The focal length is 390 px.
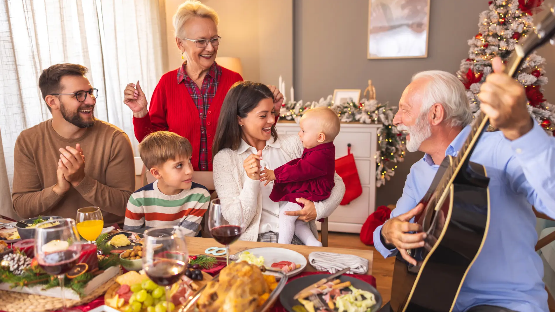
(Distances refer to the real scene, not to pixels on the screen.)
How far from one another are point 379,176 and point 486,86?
309 cm

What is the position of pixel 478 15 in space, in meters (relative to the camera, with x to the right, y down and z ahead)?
(2.20, -1.54, 4.22)

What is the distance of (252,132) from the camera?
206cm

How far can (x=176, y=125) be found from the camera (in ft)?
8.32

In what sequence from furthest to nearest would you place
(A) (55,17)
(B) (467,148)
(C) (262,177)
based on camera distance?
1. (A) (55,17)
2. (C) (262,177)
3. (B) (467,148)

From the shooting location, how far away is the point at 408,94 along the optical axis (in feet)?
5.03

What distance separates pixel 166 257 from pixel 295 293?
37 cm

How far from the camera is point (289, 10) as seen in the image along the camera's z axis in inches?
184

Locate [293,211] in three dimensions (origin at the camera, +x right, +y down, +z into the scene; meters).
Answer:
(0.08, 0.28, 1.98)

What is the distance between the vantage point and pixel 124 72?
366 cm

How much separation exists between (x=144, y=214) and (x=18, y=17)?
5.38 ft

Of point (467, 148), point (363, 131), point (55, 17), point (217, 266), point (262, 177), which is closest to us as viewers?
point (467, 148)

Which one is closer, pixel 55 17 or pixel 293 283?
pixel 293 283

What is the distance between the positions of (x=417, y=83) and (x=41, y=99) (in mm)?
2422

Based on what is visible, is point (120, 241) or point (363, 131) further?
point (363, 131)

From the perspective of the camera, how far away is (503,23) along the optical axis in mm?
3739

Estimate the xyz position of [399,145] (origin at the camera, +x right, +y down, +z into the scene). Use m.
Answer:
(1.28, -0.11, 4.02)

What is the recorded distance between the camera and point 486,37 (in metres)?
3.83

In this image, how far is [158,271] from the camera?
0.89 m

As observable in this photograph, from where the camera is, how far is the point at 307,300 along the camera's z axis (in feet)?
3.29

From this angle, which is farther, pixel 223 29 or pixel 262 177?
pixel 223 29

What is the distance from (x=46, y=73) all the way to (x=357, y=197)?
9.67 feet

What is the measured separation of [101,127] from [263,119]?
0.94 metres
